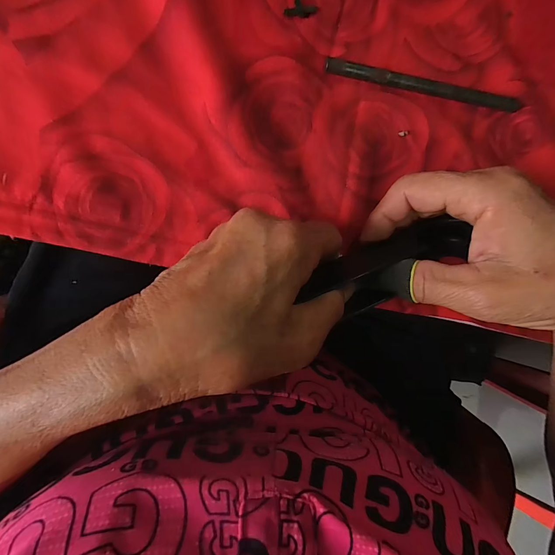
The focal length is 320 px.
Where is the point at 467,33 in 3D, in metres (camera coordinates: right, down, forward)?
(0.132, -0.169, 0.224)

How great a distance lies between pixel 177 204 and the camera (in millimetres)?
206

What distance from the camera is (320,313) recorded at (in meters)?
0.160

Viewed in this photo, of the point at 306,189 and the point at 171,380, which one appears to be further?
the point at 306,189

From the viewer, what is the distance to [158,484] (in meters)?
0.136

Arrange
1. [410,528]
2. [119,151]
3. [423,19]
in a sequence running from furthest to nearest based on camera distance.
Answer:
[423,19]
[119,151]
[410,528]

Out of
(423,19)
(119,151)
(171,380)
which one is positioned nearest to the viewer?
(171,380)

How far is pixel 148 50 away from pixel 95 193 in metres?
0.094

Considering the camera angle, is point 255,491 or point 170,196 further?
point 170,196

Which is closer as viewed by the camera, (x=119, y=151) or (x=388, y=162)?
(x=119, y=151)

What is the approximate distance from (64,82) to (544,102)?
32.6 centimetres

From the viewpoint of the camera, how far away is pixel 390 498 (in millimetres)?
157

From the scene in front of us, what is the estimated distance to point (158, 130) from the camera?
0.203 m

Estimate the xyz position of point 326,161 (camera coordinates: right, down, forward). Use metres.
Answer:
(0.033, -0.078, 0.216)

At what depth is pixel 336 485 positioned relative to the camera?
15.6cm

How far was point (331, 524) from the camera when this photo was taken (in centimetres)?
13.3

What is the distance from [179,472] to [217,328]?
0.071 meters

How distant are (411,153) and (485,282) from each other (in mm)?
112

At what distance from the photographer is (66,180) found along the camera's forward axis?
19.5cm

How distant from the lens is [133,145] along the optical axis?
20.2 cm

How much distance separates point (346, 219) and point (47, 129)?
192 mm

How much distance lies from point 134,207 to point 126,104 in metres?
0.064

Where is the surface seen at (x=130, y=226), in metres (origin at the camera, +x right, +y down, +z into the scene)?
(-0.091, -0.032, 0.200)
